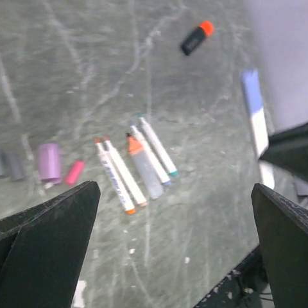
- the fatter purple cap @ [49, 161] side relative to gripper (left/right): Left.
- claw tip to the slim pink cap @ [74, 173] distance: 9 inches.
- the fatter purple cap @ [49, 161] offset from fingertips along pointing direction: 4 inches.
